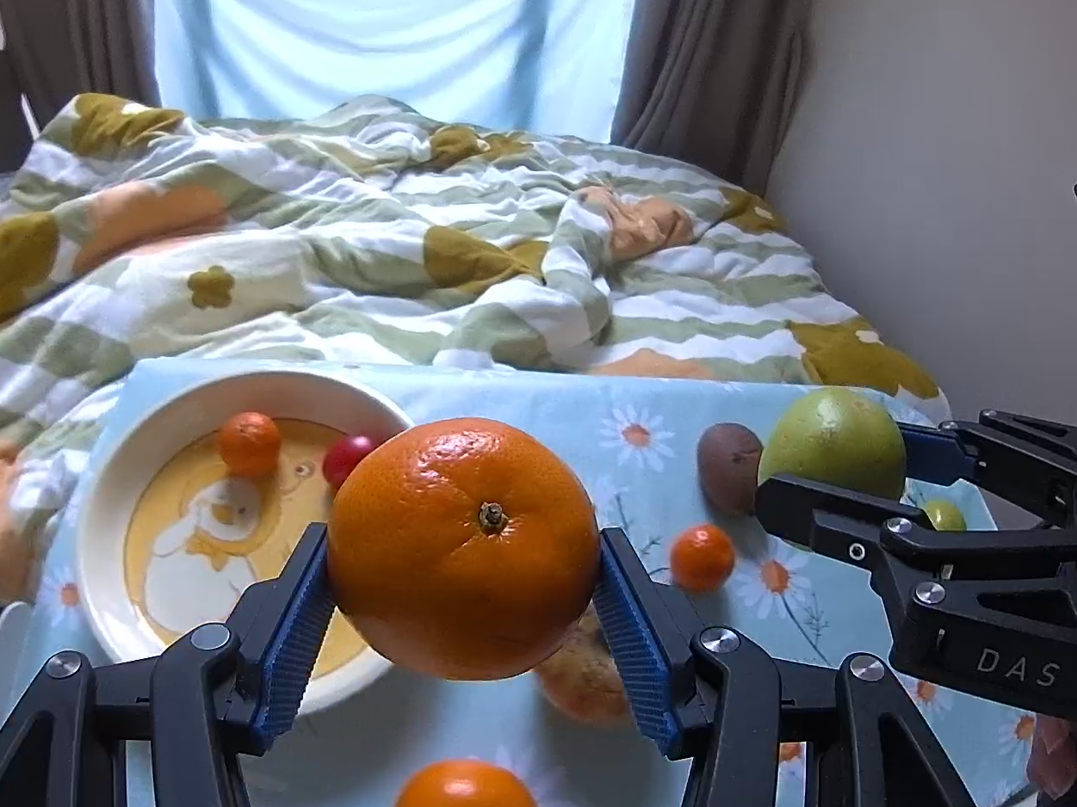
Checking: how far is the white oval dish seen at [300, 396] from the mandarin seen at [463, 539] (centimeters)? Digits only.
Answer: 24
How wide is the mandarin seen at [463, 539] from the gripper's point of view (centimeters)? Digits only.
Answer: 5
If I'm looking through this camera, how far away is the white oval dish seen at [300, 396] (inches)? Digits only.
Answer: 12
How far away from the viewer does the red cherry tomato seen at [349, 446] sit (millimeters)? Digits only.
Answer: 279
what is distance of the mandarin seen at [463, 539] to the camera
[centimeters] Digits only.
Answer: 9
